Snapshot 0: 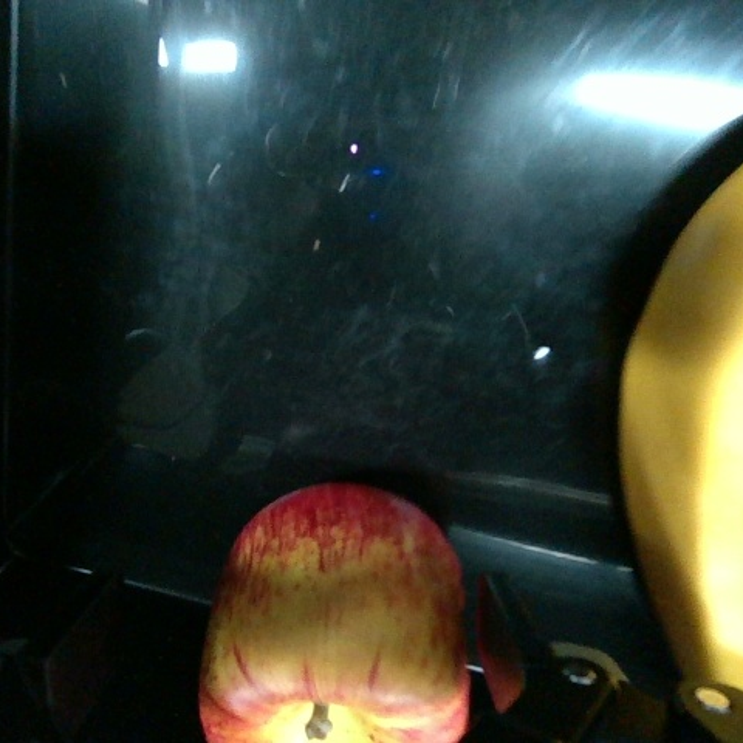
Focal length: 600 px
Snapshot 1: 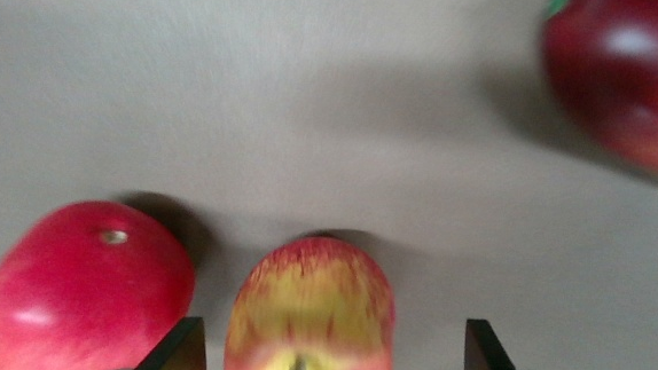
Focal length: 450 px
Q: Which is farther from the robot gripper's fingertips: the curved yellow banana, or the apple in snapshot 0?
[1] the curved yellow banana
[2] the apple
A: 1
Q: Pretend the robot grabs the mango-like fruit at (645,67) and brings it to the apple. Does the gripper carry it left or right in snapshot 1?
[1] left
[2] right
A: 1
